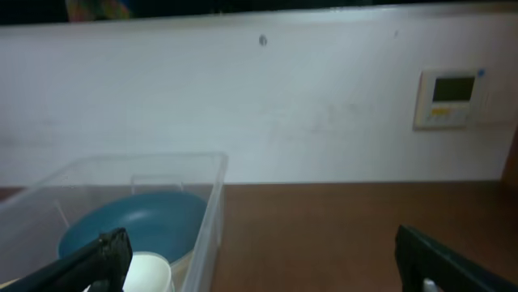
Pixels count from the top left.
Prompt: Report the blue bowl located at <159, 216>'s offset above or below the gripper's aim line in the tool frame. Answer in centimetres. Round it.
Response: 23 cm down

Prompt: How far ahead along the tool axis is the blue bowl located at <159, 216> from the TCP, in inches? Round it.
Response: 11 in

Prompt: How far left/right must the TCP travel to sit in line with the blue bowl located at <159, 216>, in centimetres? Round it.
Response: 17 cm to the left

